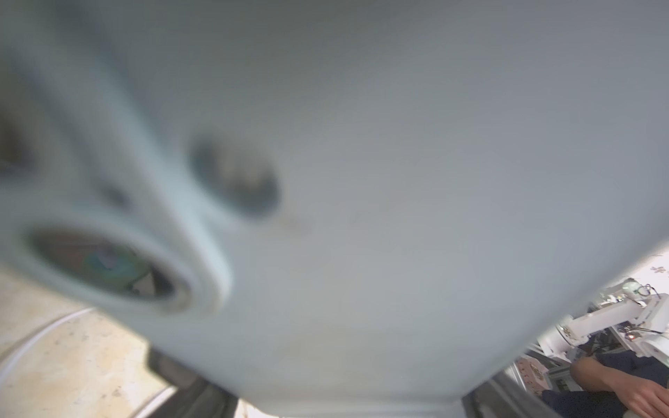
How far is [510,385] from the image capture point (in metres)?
0.070

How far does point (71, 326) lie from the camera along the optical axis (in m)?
0.221

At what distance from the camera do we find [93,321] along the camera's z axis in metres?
0.232

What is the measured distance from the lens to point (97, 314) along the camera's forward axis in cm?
23.6

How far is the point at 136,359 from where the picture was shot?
234 millimetres

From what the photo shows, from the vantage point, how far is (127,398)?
0.217 meters

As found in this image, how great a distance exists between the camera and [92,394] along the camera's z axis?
20.6 centimetres

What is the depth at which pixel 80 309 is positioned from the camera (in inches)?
9.12

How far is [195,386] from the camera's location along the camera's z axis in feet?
0.221
